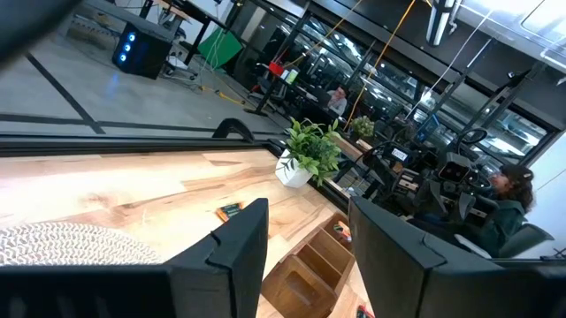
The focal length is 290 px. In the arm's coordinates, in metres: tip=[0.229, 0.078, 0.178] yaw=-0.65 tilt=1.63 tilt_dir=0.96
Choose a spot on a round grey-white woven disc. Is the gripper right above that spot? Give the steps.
Round grey-white woven disc: pixel (57, 243)
Spot straight below the gripper: below the picture
Error right in the picture ~ -0.120 m
Error up in the picture ~ 0.108 m
Picture right, in the arm's axes = (cos(yaw), sin(yaw)) = (cos(-0.65), sin(-0.65)) = (0.796, -0.605)
Picture up, in the arm's axes = (-sin(yaw), cos(yaw)) = (0.605, 0.796)
Move = error right * picture right + error up * picture up = -0.120 * (0.796, -0.605) + 0.108 * (0.605, 0.796) = (-0.030, 0.159) m
Goal = tip + move = (0.229, 0.078) + (-0.030, 0.159) = (0.199, 0.237) m
Distance to move = sqrt((-0.030)**2 + 0.159**2) = 0.162 m
Lined up (within 0.02 m)? 0.162 >= 0.02, so no
